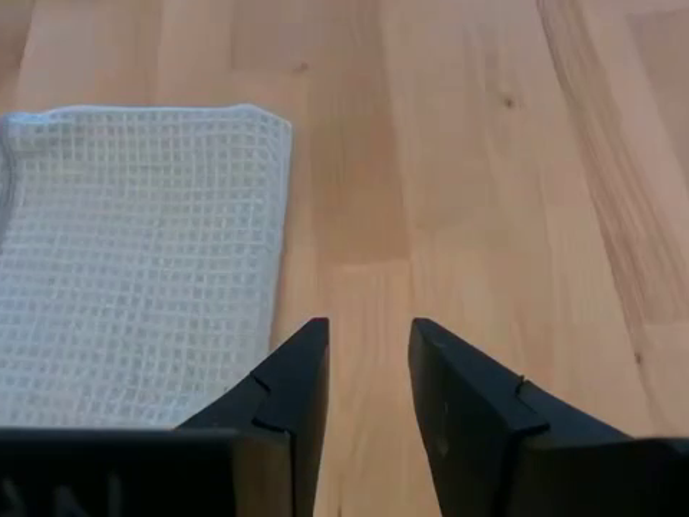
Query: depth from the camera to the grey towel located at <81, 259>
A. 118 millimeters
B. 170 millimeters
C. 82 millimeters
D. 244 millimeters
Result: D. 244 millimeters
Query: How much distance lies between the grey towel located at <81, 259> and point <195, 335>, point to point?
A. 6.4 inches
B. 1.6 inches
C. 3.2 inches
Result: C. 3.2 inches
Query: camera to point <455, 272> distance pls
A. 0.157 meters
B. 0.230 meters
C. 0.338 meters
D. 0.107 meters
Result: B. 0.230 meters
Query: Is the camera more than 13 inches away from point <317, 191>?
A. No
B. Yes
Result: A. No
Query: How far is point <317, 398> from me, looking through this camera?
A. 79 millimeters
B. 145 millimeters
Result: A. 79 millimeters
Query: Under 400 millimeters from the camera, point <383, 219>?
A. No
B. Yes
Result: B. Yes
